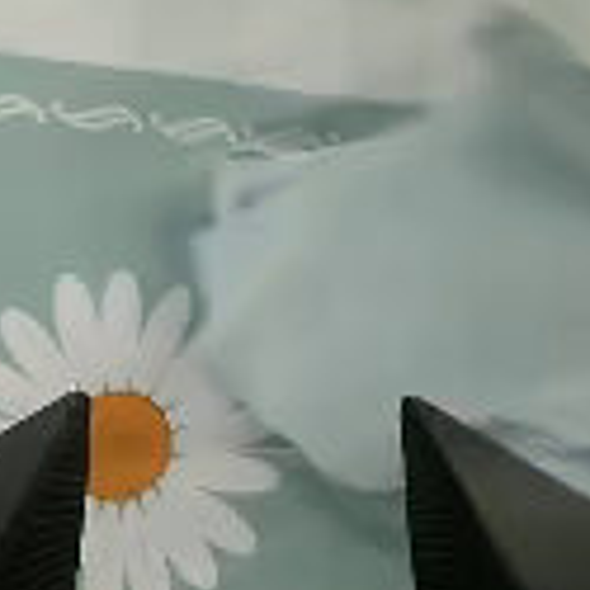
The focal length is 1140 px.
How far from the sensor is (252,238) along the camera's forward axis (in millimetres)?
407

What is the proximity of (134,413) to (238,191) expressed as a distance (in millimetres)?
87

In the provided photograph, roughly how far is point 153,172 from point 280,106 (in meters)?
0.055

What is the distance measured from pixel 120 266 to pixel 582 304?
19.0 centimetres

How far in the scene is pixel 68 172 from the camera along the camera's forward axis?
1.254ft

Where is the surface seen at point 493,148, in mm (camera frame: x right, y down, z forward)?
(78, -57, 445)

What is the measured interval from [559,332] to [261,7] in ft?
0.569

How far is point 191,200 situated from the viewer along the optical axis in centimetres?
39.8

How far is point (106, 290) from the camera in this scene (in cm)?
38.6

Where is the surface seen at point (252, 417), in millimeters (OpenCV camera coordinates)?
(-15, 44, 405)

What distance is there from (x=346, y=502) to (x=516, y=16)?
202 mm

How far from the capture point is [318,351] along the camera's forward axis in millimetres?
415

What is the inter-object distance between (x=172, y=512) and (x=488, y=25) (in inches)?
8.78

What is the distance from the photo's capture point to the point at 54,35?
1.251 ft

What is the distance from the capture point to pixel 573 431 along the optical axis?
456 millimetres

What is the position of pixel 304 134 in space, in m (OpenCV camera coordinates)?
(0.003, -0.059, 0.415)

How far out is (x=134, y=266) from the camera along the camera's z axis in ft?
1.280

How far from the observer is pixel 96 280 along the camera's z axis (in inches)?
15.16
